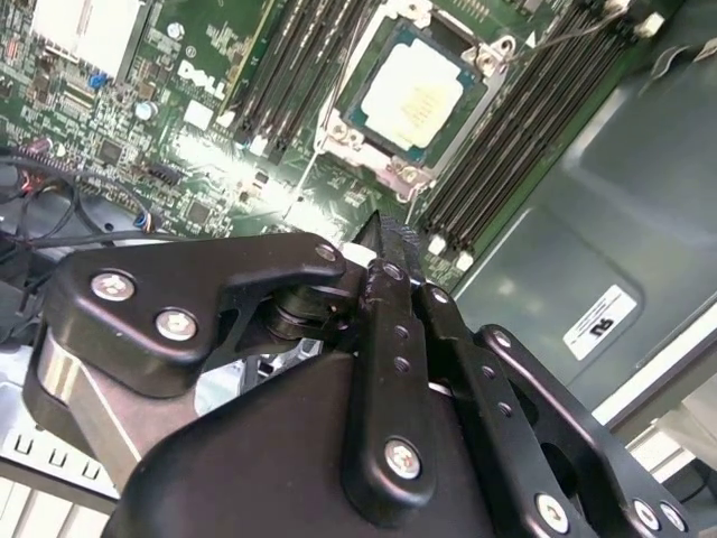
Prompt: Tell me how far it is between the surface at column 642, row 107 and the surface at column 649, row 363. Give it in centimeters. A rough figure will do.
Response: 15 centimeters

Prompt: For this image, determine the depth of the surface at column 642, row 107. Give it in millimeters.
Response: 218 millimeters

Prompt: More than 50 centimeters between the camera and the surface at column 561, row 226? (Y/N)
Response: N

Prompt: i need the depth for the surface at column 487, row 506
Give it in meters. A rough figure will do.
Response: 0.07 meters

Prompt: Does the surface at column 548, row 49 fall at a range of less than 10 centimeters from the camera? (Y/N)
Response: N

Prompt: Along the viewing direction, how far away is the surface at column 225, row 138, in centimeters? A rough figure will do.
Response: 25 centimeters

